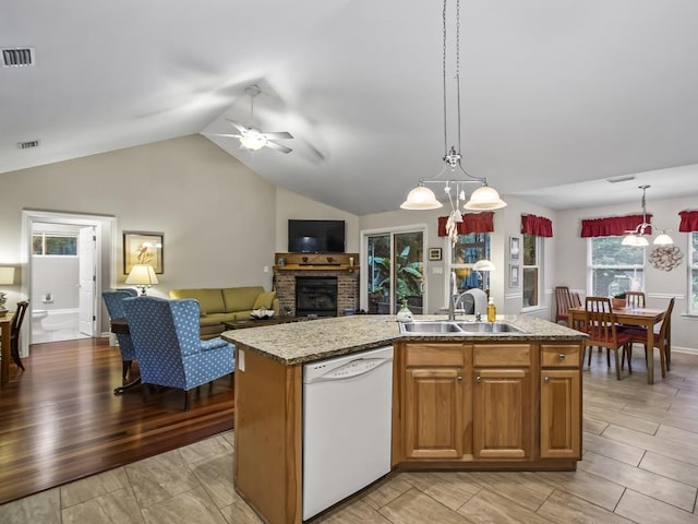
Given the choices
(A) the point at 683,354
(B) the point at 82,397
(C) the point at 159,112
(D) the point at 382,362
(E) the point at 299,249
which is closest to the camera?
(D) the point at 382,362

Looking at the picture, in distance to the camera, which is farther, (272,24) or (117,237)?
(117,237)

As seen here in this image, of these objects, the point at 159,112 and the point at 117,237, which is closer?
the point at 159,112

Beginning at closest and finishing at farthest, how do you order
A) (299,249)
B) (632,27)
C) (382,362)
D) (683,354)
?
1. (382,362)
2. (632,27)
3. (683,354)
4. (299,249)

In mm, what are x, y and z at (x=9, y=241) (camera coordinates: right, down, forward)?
(-4648, -276, 5008)

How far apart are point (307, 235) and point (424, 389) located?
225 inches

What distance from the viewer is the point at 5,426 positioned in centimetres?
283

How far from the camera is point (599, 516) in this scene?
1862mm

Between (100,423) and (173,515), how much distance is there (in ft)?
5.01

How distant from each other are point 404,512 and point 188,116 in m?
5.23

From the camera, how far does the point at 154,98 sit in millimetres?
3906

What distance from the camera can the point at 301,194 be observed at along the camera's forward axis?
25.3 feet

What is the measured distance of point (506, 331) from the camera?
253 centimetres

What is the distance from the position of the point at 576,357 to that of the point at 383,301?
543 cm

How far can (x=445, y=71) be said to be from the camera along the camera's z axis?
3.31 m

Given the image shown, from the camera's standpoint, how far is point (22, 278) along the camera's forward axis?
507cm

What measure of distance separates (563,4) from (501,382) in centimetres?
256

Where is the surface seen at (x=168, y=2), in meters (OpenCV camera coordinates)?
(-1.12, -1.61, 2.27)

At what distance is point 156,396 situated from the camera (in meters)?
3.56

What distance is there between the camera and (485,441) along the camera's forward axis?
2.22 meters

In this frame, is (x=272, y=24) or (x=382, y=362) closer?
(x=382, y=362)

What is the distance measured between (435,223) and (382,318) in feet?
12.9

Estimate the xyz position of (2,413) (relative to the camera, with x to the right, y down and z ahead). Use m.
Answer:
(-2.91, 1.27, 3.07)
